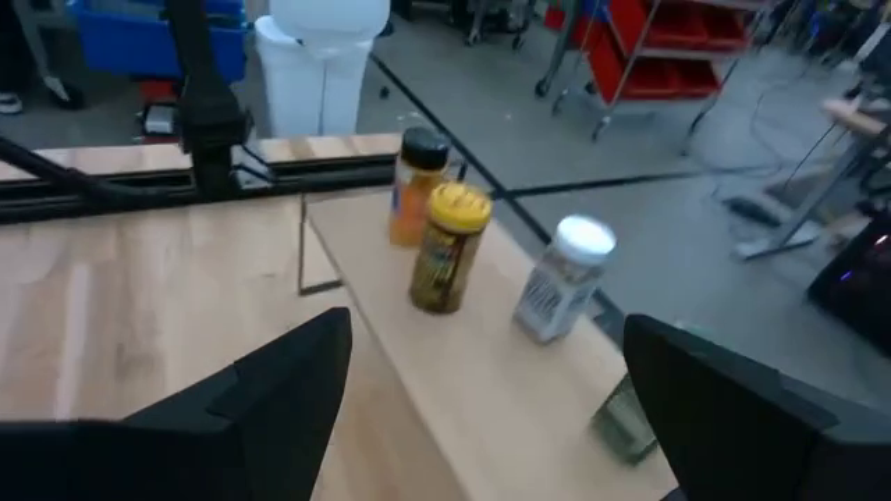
Measured along the approach axis, the fingertips are short of the yellow-lidded jar at [460, 208] by 231 mm.
The side-to-side move that centers the gripper on the yellow-lidded jar at [460, 208] is 2 mm to the left.
